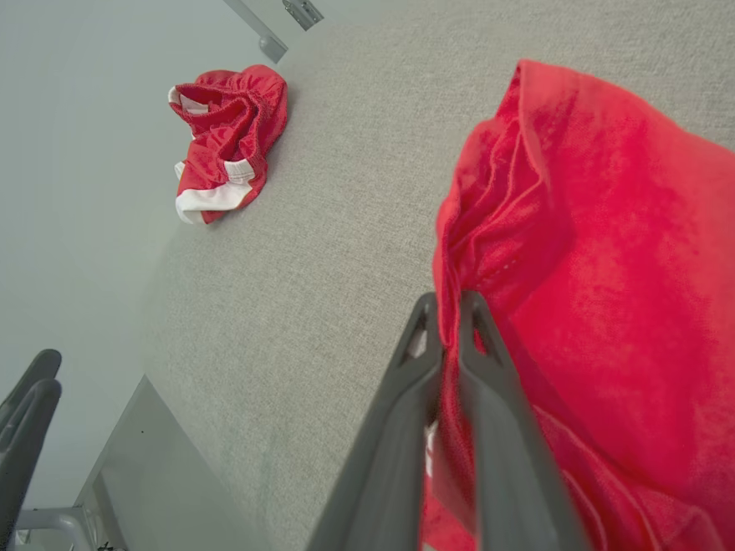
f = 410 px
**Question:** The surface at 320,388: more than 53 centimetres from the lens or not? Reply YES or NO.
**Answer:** NO

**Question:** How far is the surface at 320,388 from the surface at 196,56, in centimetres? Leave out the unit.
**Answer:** 93.2

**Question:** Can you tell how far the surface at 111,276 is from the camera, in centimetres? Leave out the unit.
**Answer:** 87.0

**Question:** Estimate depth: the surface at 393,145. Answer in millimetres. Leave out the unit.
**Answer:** 311

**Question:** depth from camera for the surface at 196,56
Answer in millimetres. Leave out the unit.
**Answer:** 947

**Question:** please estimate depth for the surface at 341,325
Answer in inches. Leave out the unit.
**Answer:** 11.0

